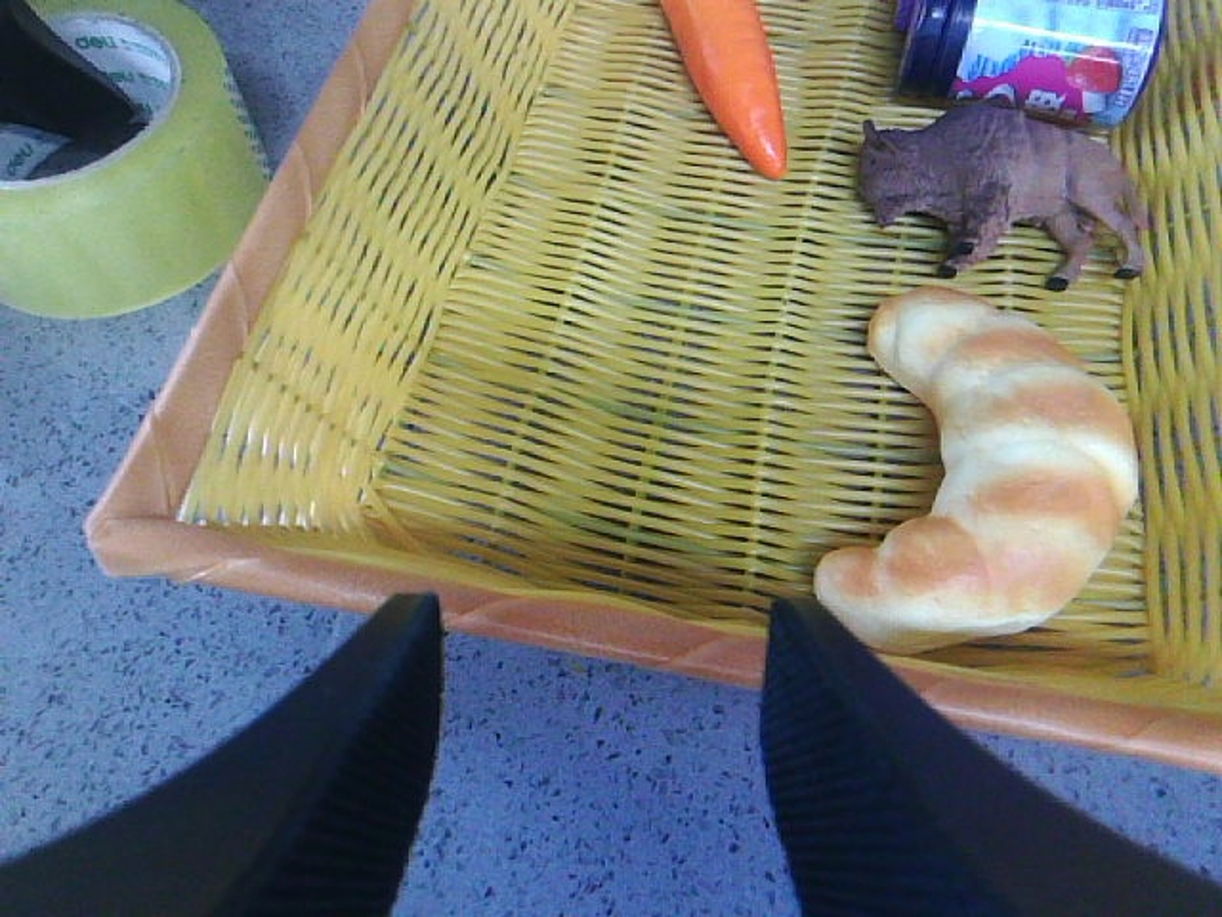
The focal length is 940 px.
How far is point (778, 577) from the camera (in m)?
0.266
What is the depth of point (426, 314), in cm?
29.8
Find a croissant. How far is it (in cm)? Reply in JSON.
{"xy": [1037, 491], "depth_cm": 23.9}
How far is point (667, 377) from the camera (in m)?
0.297
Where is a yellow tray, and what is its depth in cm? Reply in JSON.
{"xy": [524, 362], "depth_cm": 29.9}
